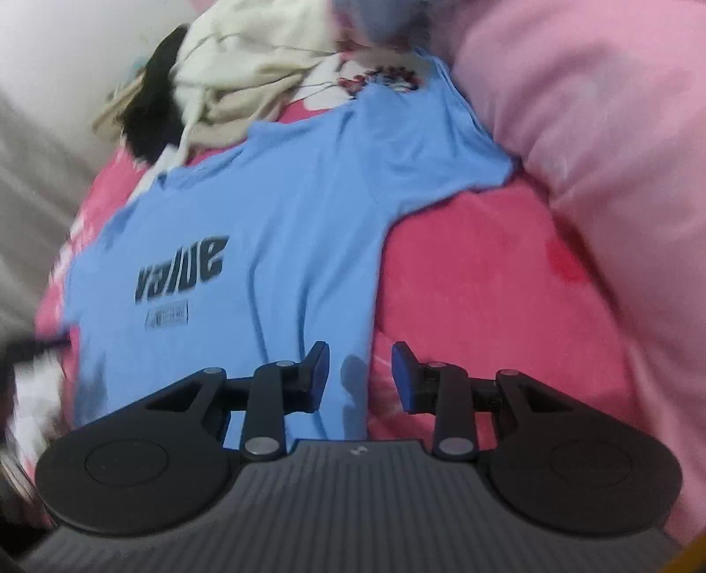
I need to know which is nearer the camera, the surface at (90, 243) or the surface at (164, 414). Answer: The surface at (164, 414).
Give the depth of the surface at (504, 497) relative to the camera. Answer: 0.042 m.
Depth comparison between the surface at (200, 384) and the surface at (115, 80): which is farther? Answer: The surface at (115, 80).
